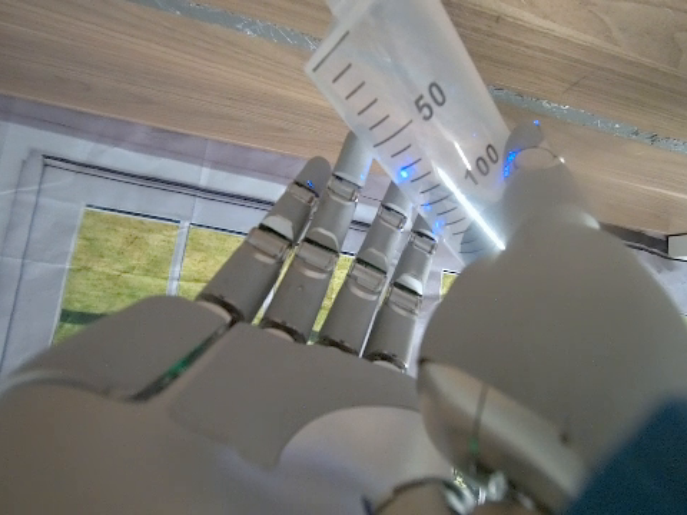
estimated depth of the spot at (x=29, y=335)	0.46 m.
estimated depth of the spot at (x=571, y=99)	0.27 m.
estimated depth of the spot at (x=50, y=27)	0.32 m.
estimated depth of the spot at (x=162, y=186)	0.49 m.
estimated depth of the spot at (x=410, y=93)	0.10 m.
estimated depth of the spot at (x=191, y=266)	0.48 m.
